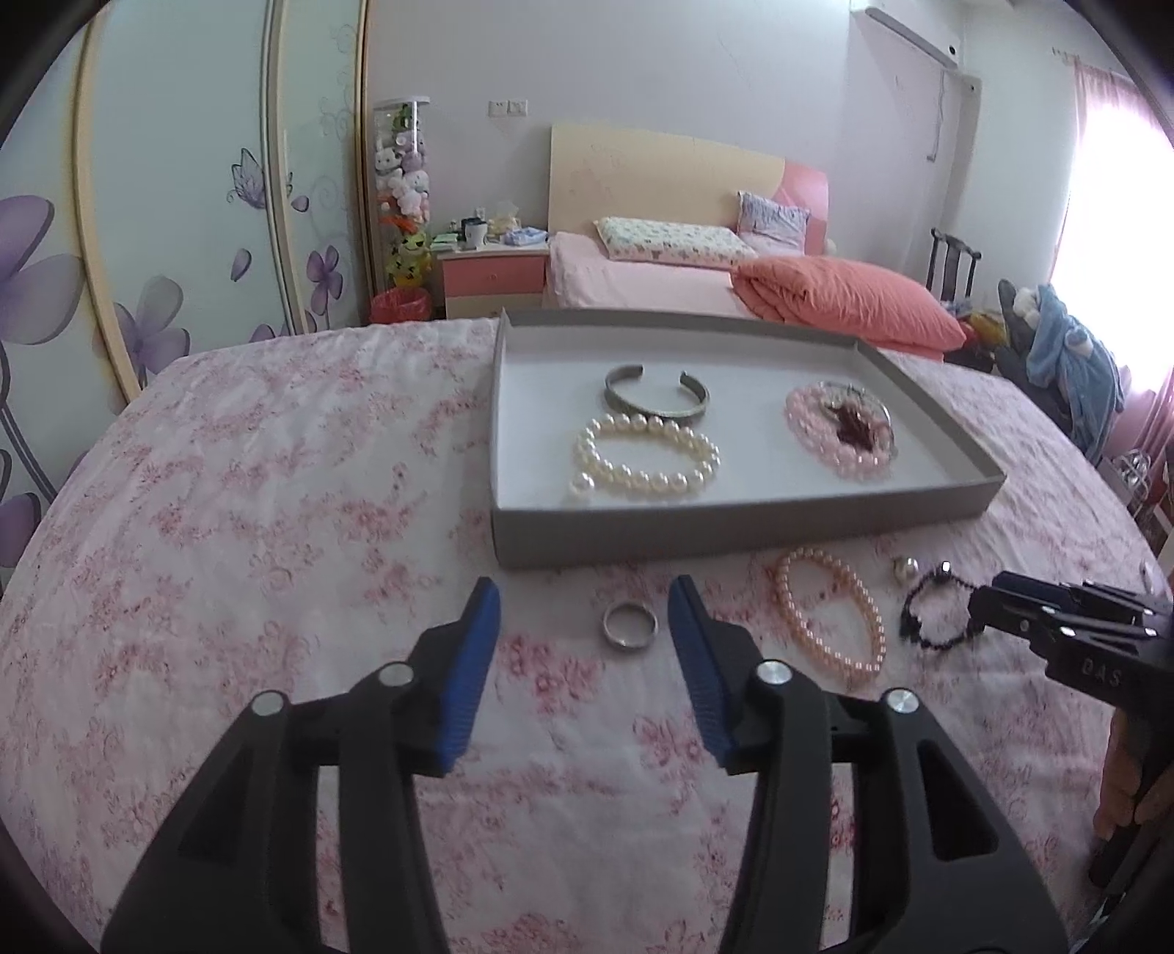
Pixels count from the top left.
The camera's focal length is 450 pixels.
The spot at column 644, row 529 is 2 centimeters above the table.
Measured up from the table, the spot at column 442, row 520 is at 0 centimeters.
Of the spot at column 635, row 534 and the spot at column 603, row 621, the spot at column 603, row 621 is lower.
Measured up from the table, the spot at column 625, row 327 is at 2 centimeters.
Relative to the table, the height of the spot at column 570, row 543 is 2 centimeters.
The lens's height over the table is 15 centimeters.
